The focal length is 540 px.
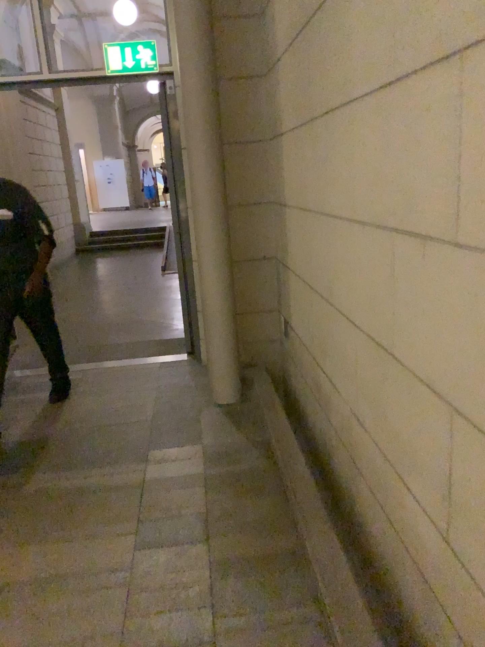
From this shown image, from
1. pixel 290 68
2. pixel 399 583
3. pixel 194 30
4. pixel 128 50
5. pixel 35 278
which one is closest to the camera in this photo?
pixel 399 583

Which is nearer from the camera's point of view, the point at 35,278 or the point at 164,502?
the point at 164,502

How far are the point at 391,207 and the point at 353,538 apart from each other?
1498 mm

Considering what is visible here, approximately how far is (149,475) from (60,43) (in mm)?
3001

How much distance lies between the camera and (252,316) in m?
3.98

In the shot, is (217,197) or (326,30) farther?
(217,197)

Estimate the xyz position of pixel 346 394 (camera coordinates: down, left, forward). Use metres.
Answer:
(0.34, -0.45, 2.31)

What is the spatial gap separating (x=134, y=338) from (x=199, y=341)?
1.47m

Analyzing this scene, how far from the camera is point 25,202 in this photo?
125 inches

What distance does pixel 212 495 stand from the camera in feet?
8.20

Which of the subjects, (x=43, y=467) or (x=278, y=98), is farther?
(x=278, y=98)

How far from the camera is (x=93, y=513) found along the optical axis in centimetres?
242

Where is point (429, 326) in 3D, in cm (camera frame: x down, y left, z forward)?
(3, -49, 139)

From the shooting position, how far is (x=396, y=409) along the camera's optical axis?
171 cm

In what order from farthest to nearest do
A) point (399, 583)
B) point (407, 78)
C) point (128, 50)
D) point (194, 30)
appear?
point (128, 50), point (194, 30), point (399, 583), point (407, 78)

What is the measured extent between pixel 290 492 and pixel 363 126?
5.21 ft

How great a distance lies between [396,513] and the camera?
179cm

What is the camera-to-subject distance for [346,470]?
8.04ft

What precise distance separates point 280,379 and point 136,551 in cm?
201

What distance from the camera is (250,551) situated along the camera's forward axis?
6.93ft

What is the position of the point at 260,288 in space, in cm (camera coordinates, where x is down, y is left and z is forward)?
(-20, -14, 387)

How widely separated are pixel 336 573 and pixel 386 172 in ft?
4.43

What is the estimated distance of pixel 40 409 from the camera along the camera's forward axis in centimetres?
360
